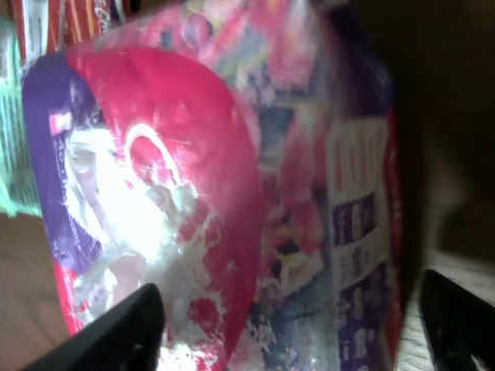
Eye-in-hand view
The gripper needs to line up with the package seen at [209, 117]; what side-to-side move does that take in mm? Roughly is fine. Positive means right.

-15

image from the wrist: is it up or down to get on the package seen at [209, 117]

up

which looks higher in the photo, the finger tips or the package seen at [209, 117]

the package seen at [209, 117]

